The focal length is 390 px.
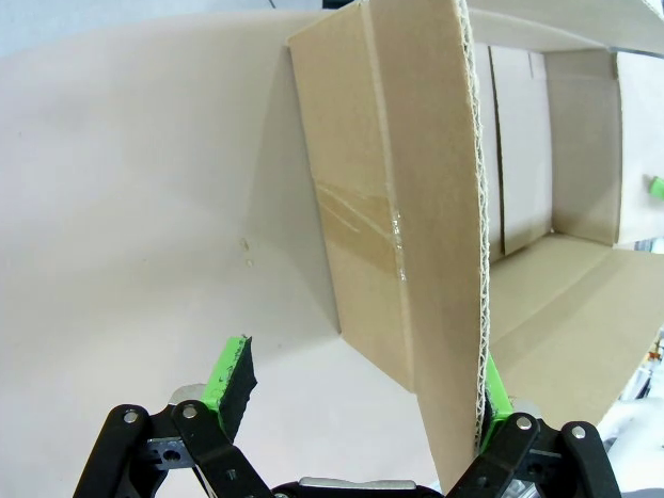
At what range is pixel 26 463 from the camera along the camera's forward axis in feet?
0.702

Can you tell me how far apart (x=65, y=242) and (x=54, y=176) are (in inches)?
1.76

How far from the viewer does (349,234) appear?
0.258 m

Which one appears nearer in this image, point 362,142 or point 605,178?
point 362,142

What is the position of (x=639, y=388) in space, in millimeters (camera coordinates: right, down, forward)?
(1516, 676, 1376)

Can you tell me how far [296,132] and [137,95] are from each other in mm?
119

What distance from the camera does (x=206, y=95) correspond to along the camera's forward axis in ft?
0.795

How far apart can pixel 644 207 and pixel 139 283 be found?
55.3cm

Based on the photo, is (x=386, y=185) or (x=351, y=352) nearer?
(x=386, y=185)

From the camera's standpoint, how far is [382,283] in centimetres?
23.3

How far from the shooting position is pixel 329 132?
23.9cm

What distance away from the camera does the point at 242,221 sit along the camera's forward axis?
276 mm

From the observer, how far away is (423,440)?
44.7cm

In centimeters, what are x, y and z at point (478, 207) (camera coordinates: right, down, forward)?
(3.7, -1.1, 9.2)

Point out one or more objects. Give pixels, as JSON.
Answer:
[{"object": "clear tape strip", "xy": [362, 214]}]

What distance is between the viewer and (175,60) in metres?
0.226

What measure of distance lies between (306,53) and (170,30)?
0.096 metres

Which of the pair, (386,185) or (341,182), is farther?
(341,182)
